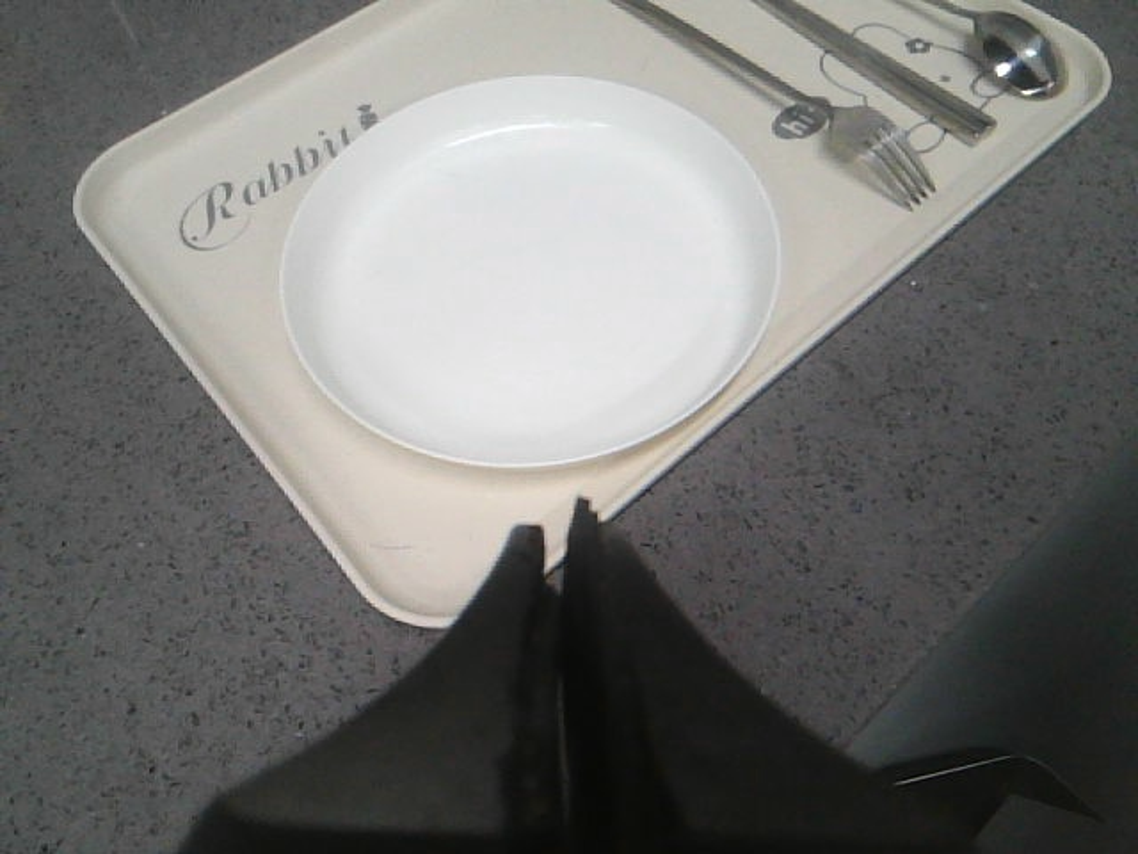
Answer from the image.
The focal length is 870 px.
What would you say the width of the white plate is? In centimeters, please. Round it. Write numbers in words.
eighteen centimetres
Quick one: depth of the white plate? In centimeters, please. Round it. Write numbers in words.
thirty-four centimetres
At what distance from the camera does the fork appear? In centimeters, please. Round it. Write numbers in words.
thirty-five centimetres
